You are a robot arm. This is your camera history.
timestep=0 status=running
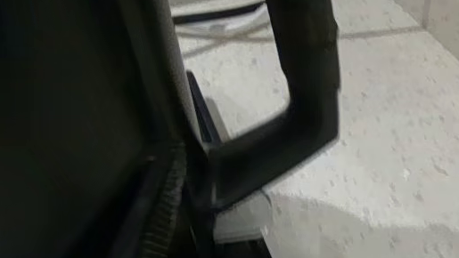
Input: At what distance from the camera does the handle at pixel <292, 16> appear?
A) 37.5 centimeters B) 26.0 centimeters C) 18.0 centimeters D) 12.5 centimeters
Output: C
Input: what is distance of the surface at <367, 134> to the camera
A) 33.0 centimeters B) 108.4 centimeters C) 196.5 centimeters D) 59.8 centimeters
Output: A
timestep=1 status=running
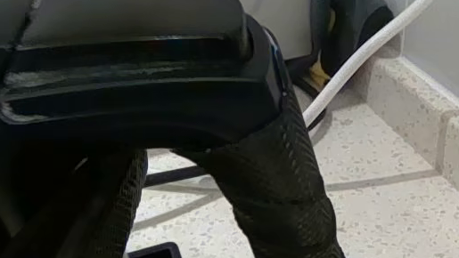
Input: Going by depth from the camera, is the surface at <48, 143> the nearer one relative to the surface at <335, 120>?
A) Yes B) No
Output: A
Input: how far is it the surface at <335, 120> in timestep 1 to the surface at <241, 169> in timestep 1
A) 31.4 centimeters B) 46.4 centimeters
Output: A
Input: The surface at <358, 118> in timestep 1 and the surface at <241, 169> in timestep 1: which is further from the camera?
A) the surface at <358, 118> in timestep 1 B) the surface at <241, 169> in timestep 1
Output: A
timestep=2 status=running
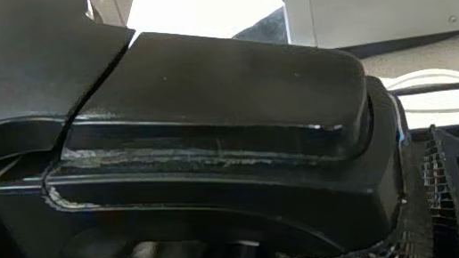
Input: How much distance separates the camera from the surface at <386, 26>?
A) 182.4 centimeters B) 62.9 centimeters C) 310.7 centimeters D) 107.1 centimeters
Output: B
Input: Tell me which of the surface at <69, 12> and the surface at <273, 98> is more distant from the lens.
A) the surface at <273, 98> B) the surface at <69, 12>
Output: B
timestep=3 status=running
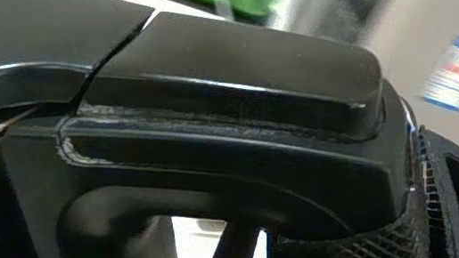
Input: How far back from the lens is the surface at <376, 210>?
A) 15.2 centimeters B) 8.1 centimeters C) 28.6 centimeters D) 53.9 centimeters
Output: B
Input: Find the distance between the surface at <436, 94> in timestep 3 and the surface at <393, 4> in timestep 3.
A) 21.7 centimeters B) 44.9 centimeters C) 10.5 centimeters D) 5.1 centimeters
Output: C
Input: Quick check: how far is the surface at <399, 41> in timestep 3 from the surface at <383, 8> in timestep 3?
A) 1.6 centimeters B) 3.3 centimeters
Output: B
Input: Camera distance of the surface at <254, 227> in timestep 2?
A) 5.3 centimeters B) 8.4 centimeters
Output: B
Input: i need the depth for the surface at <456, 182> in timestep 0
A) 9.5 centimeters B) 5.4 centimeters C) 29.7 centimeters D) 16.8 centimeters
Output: C
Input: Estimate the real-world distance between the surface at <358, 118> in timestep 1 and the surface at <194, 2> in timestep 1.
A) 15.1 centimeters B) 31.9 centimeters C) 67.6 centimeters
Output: B
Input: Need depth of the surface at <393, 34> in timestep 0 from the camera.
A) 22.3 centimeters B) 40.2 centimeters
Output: B
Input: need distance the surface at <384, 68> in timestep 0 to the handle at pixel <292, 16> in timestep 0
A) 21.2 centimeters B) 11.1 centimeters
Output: A
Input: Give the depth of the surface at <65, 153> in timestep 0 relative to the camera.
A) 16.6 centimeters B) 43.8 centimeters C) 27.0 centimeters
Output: A
